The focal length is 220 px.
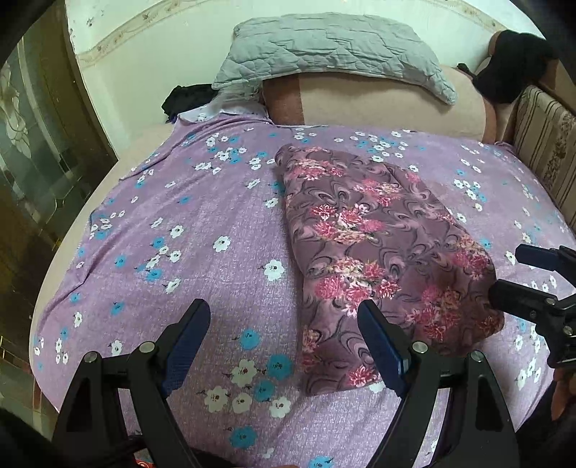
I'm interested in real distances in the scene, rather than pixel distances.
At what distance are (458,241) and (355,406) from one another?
0.209 meters

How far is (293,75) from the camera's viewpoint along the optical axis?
46.2cm

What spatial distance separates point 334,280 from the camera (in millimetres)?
189

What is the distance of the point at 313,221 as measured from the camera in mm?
239

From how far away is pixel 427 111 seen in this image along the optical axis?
453 millimetres

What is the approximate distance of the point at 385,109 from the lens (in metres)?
0.479

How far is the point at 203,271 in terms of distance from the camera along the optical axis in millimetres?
258

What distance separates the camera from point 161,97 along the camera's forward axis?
2.368ft

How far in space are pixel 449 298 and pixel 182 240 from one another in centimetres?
34.3

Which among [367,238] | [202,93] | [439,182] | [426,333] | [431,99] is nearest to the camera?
[426,333]

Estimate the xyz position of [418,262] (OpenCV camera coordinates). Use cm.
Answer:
(13.4, 2.1, 19.3)

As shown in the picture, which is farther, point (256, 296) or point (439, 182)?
point (439, 182)

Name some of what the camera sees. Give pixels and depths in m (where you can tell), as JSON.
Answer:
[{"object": "purple flowered bedsheet", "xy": [180, 252], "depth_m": 0.284}, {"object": "tan bolster", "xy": [378, 104], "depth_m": 0.474}, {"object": "grey quilted pillow", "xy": [335, 47]}]

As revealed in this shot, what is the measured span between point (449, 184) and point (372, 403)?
39.2 cm

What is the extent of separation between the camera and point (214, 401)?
0.534 ft

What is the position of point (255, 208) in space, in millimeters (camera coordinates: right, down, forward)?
(-41, -49, 325)

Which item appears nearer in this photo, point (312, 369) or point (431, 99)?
point (312, 369)

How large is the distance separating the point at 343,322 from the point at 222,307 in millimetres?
128
